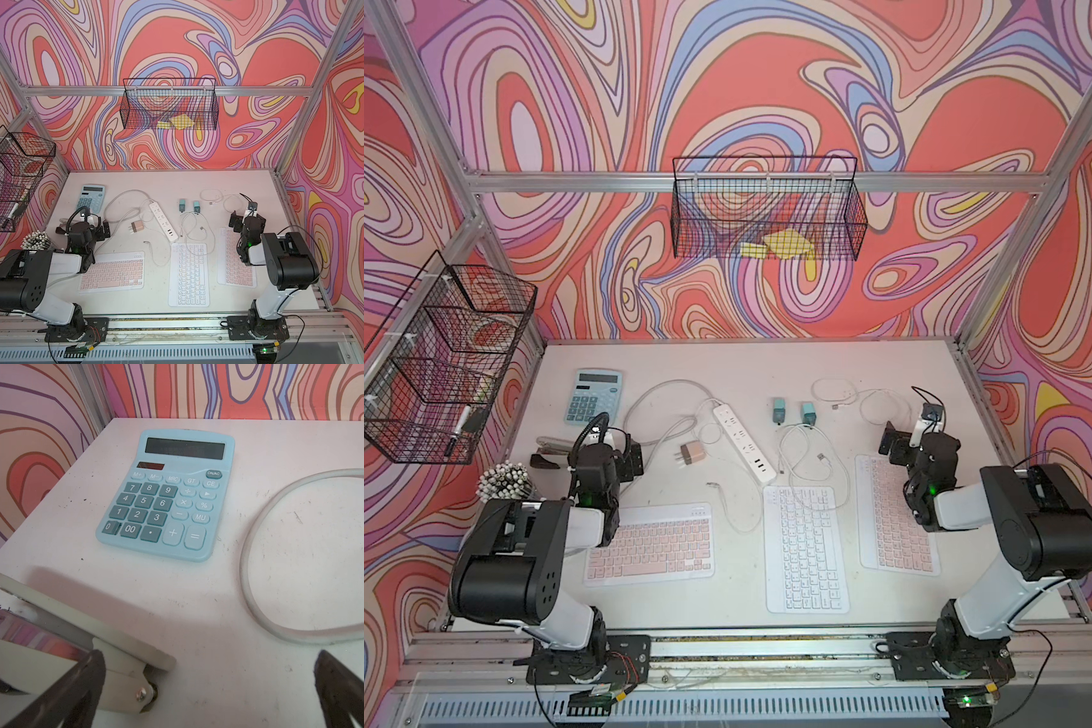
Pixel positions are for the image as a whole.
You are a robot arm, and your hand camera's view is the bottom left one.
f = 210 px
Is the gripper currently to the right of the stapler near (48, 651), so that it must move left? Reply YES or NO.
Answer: YES
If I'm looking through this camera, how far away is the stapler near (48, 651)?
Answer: The stapler near (48, 651) sits about 13.3 cm away.
